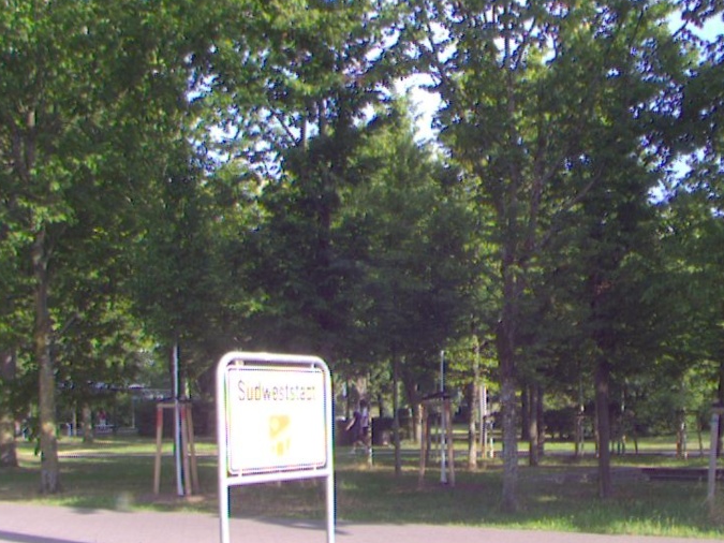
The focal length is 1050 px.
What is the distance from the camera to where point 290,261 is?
48.1 ft

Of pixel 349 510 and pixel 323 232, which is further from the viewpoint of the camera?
pixel 323 232

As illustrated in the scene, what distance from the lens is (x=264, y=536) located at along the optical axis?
36.6 ft

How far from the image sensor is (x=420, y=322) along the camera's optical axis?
66.8 ft

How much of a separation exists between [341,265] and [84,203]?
21.5ft

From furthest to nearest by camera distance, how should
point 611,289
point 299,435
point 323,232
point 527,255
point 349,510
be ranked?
point 611,289, point 323,232, point 349,510, point 527,255, point 299,435

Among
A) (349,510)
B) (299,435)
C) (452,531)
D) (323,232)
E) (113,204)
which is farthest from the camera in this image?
(113,204)

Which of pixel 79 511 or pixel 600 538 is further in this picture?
pixel 79 511

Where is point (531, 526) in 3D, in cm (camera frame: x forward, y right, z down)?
(1127, 186, 268)

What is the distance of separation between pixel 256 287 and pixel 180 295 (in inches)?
114

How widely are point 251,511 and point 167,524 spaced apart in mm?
1629

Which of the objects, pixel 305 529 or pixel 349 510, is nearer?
pixel 305 529

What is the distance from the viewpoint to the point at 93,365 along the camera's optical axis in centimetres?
2058

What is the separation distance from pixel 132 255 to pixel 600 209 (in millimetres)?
7236

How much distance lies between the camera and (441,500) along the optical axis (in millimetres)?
14740

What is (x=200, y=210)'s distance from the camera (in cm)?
1681

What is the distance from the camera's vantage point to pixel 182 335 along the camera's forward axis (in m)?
19.1

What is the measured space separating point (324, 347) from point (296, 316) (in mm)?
918

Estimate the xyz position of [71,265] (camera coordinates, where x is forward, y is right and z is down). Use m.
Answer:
(19.64, -5.18, -0.04)

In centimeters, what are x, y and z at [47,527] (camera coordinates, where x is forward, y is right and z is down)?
(1265, -375, 294)

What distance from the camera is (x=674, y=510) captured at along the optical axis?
12174 mm

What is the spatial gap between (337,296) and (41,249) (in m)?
6.09

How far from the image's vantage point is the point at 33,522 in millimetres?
13316
